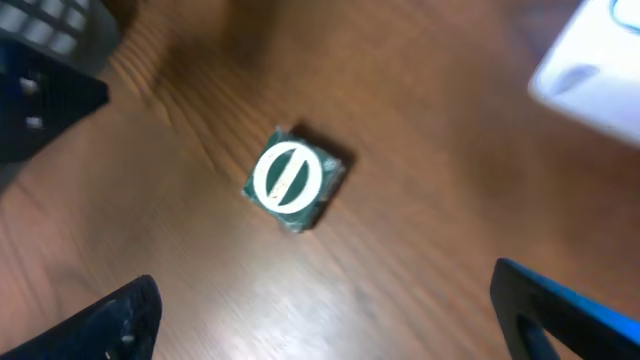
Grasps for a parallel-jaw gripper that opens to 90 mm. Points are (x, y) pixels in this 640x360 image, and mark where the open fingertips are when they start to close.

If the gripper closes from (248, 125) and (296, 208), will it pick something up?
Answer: No

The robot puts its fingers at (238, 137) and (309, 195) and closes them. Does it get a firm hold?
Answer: No

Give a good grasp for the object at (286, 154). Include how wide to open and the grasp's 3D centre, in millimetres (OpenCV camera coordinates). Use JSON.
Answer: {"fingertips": [[270, 216], [321, 141]], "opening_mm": 76, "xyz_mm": [-18, 1, 272]}

